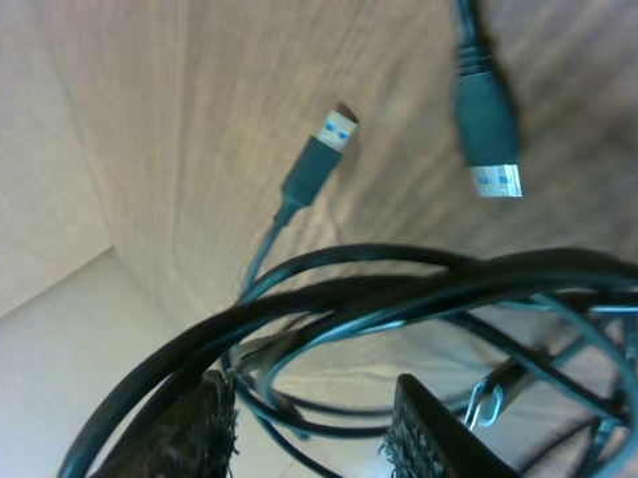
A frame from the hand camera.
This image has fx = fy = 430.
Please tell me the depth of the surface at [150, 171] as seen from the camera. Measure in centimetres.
38.5 centimetres.
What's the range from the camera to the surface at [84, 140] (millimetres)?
481 millimetres.
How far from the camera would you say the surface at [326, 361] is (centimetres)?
38.1 centimetres.
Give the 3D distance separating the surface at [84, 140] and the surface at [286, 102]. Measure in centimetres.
38.5 centimetres.
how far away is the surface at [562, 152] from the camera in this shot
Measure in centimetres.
12.0 centimetres.
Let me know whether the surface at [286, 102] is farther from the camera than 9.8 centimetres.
Yes.
